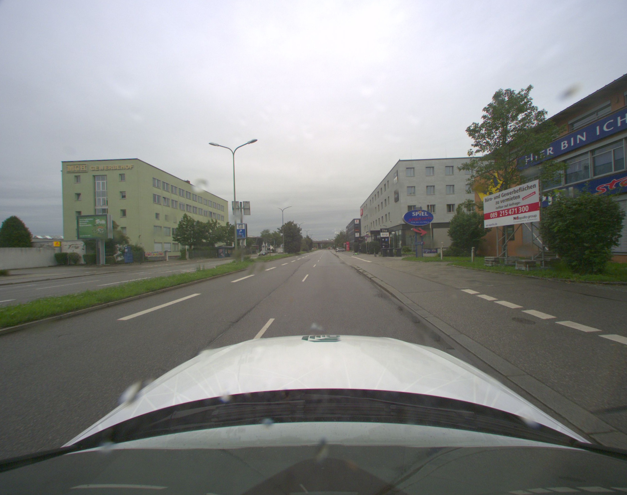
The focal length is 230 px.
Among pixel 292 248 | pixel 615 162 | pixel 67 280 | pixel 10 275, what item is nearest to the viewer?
pixel 615 162

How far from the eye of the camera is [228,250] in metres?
59.8

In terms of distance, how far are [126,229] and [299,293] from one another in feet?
164

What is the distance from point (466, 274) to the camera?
9736 millimetres

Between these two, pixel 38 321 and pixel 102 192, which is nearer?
pixel 38 321

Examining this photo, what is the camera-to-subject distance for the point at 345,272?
14.4 metres

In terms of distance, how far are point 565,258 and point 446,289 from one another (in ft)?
13.5

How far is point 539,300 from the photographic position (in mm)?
5372

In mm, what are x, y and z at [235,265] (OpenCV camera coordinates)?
(-6030, 1417, 17260)

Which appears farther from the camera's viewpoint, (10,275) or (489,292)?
(10,275)

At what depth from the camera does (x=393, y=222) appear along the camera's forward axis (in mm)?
43377

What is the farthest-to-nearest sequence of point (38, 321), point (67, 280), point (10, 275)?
point (10, 275) > point (67, 280) > point (38, 321)

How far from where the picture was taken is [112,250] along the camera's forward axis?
29.9 m

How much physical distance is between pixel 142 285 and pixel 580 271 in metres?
14.6

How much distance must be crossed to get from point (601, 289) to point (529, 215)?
396 centimetres

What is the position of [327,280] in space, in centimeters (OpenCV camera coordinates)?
(47, 165, 1128)

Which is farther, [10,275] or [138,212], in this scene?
[138,212]

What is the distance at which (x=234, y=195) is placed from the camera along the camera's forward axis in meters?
19.7

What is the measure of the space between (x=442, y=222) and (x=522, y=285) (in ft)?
115

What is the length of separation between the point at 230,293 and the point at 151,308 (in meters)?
2.46

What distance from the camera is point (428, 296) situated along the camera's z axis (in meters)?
6.61

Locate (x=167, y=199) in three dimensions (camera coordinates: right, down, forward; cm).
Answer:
(-3348, -1026, 5224)

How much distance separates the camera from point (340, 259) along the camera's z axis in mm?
31155
